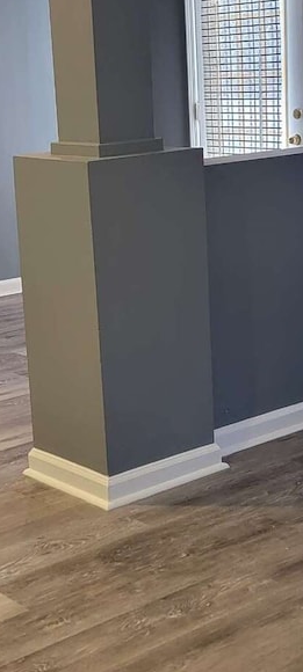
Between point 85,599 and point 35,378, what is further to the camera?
point 35,378

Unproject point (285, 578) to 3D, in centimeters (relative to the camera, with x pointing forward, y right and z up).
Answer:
(292, 34, -63)

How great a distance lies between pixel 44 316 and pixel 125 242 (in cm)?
40

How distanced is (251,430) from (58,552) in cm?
103

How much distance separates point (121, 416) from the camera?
3.44 meters

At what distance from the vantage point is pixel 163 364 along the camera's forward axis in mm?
3516

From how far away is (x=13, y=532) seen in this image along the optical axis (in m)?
3.31

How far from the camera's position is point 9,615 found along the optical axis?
2.81 meters

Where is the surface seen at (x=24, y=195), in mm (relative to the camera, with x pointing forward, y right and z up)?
(3527, -394, 439)

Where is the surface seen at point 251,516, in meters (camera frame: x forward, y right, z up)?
(3.32, 0.29, -0.53)

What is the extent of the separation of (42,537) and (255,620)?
2.62ft

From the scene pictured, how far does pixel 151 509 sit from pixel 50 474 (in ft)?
1.40

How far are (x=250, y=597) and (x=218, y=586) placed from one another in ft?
0.33

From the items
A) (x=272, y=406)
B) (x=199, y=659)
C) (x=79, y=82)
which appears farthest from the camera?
(x=272, y=406)

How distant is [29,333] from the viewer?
11.9 feet

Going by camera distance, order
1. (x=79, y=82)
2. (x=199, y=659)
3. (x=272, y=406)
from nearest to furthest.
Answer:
(x=199, y=659) < (x=79, y=82) < (x=272, y=406)

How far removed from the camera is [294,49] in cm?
632

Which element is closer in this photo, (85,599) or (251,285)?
(85,599)

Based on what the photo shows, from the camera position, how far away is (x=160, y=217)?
11.3ft

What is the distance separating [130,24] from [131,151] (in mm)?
364

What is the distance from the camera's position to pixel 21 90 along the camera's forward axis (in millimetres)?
6863

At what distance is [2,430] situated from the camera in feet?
13.9
